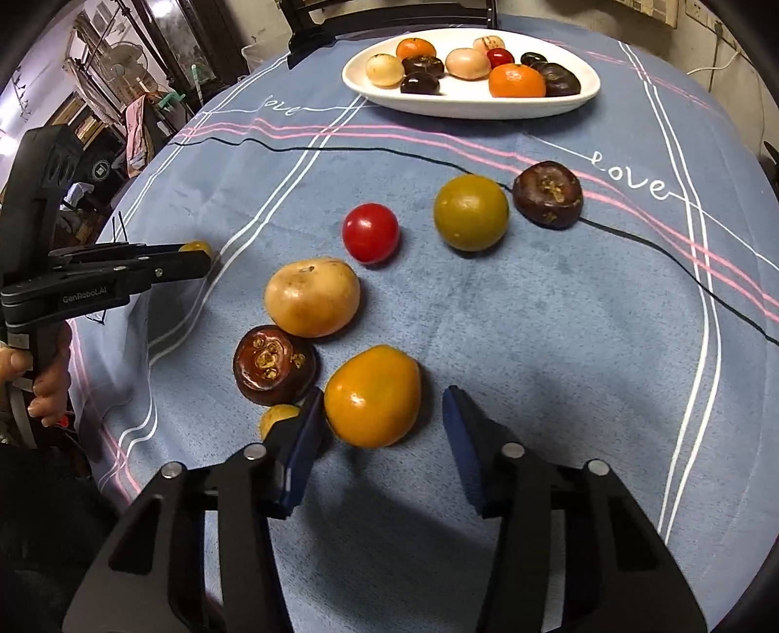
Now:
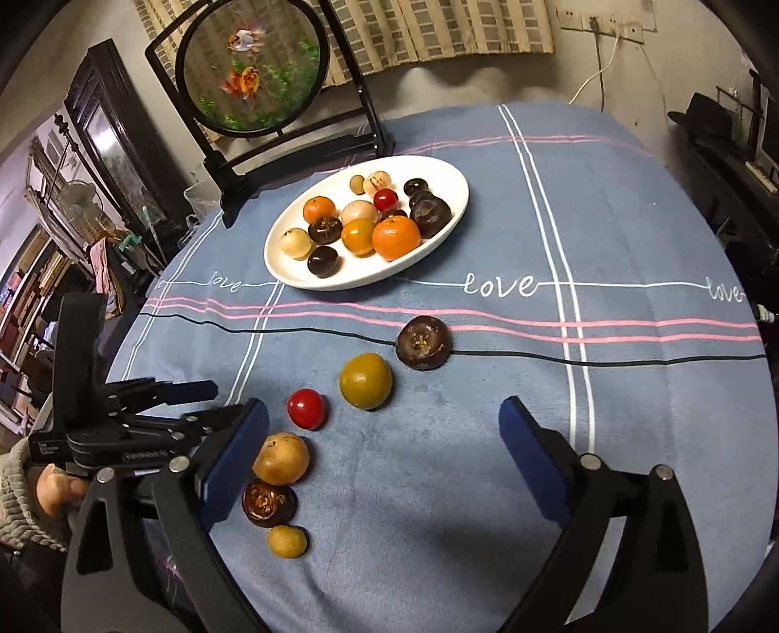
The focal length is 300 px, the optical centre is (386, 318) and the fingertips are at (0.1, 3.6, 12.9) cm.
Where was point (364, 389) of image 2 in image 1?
[472, 218]
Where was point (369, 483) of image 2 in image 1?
[452, 359]
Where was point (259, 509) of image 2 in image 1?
[258, 371]
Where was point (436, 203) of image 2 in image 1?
[567, 74]
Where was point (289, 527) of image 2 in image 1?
[297, 408]
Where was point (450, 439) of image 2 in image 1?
[571, 323]
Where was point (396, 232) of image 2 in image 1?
[522, 77]
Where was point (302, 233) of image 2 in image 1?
[396, 61]
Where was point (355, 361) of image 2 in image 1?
[463, 180]
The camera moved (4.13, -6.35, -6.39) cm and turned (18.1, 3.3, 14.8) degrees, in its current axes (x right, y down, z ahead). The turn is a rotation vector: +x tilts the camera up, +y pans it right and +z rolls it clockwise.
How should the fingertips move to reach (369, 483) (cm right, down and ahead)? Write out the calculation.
In image 1: (452, 359)
Lens distortion: large, but it mostly cancels out here
With the camera's turn undone = (452, 359) rotated by (-18.1, -3.3, -14.8) degrees = (461, 443)
Disparity in x = 461 - 369 = 92 px
Pixels from centre = 461 - 386 = 75 px
Depth = (focal length * move right - pixels from centre * move ahead) / disparity = (300 * 4.13 - 75 * (-6.39)) / 92 = (1239 - (-479.25)) / 92 = 1718.25 / 92 = 18.7 cm
Right of the camera: about -1.1 cm
Down from the camera: about 11.6 cm
From the fingertips = (right, down, depth) - fingertips = (-1.1, 11.6, 18.7) - (0.1, 3.6, 12.9) = (-1.2, 8.0, 5.8) cm
Would closing now pinch that exact spot? no
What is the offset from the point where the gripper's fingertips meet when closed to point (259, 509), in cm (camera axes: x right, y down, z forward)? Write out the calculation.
In image 1: (258, 371)
Lens distortion: too large to triangulate
Estimated depth: about 17.5 cm
Right of the camera: about -9.4 cm
Down from the camera: about 14.2 cm
From the fingertips = (right, down, depth) - fingertips = (-9.4, 14.2, 17.5) - (0.1, 3.6, 12.9) = (-9.5, 10.6, 4.6) cm
Would closing now pinch that exact spot? no
